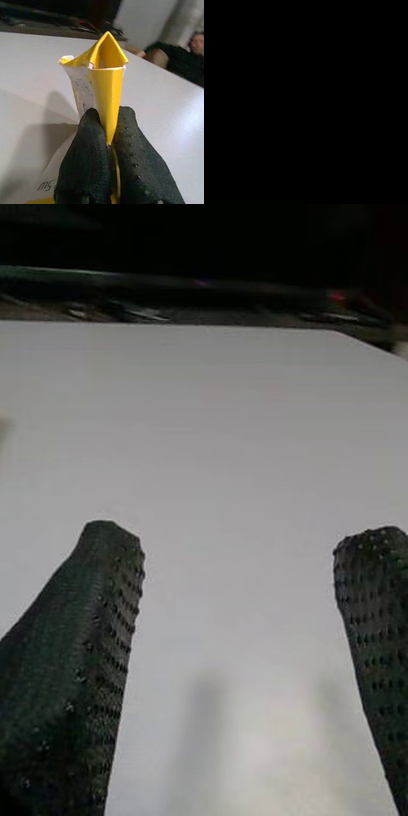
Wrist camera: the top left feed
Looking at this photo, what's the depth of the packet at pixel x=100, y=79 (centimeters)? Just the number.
6.8
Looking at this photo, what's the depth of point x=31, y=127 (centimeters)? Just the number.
22.9
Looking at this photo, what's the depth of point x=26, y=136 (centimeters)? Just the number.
21.3
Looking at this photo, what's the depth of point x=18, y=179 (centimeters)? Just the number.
16.6
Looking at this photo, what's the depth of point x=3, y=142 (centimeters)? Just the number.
19.3
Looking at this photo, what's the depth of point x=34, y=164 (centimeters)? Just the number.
18.5
